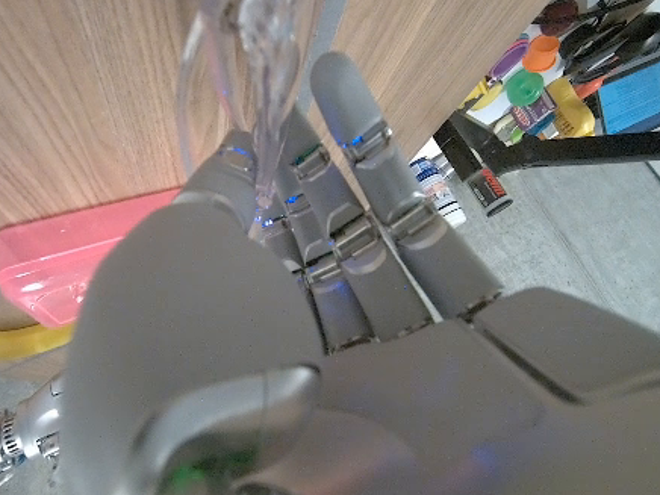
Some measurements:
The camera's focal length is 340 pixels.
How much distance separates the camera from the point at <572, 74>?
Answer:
40 inches
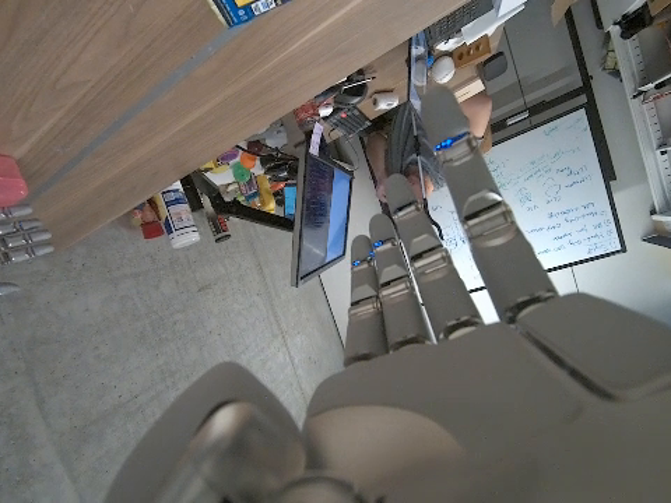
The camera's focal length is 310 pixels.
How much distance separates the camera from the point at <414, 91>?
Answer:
28 inches
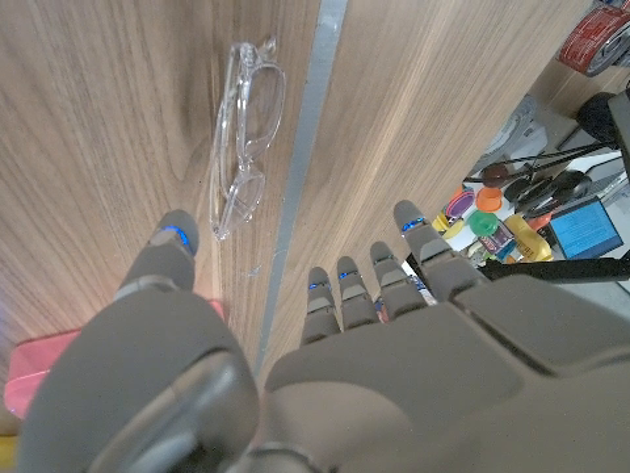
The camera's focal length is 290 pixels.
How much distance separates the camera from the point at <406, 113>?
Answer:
11 inches
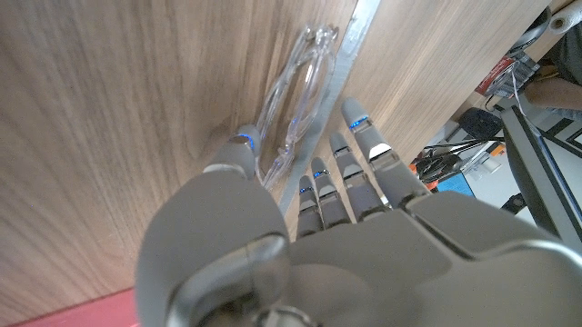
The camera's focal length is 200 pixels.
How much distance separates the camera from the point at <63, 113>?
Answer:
4 inches
